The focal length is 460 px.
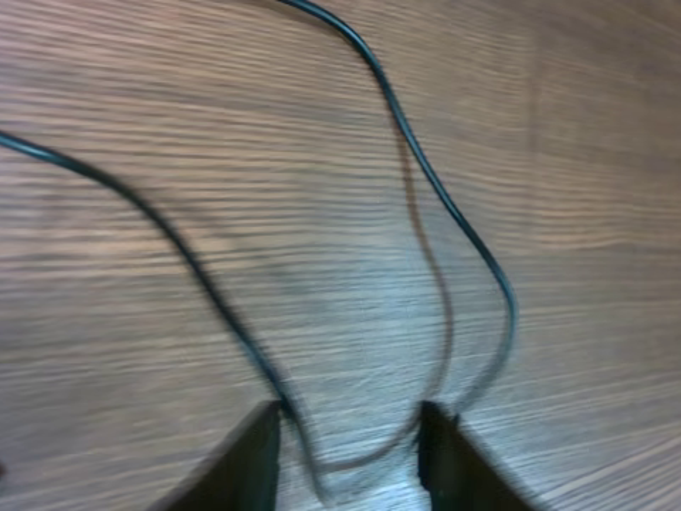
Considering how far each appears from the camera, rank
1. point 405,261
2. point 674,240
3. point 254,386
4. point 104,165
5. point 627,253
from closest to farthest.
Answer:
point 104,165 < point 254,386 < point 405,261 < point 627,253 < point 674,240

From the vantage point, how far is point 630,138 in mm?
242

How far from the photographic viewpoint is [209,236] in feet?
0.480

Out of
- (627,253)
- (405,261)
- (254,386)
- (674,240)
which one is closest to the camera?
(254,386)

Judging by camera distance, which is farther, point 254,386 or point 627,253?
point 627,253

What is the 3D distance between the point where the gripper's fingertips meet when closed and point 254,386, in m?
0.068

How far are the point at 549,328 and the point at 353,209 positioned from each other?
11.9cm

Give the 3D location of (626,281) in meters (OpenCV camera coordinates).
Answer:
(0.156, 0.014, 0.244)

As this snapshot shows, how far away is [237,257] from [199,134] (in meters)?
0.040

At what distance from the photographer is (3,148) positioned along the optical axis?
122 mm

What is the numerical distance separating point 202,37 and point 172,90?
0.77 inches

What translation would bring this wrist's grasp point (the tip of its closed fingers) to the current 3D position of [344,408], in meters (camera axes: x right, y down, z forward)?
(-0.002, 0.021, 0.074)

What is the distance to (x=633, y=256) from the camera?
0.246 meters

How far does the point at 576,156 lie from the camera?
0.222 metres

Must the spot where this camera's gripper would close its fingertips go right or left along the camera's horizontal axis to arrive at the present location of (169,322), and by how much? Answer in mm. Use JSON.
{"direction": "left", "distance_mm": 55}

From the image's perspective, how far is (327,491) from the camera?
16.7 centimetres

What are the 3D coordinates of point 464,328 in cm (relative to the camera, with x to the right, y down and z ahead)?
(5.3, 3.1, 19.4)

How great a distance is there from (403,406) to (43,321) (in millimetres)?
126

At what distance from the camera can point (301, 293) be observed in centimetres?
16.1

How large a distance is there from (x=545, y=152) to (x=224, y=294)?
16.0 centimetres

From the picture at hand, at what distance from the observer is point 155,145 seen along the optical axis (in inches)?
5.45

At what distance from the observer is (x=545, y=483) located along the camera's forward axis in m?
0.220

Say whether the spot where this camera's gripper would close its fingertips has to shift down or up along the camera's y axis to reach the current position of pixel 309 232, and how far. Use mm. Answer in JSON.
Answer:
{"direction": "up", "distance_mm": 43}

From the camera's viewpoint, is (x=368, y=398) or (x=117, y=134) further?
(x=368, y=398)

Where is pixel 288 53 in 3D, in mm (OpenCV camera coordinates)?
(-17, -68, 156)

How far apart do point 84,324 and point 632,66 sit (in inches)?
11.10
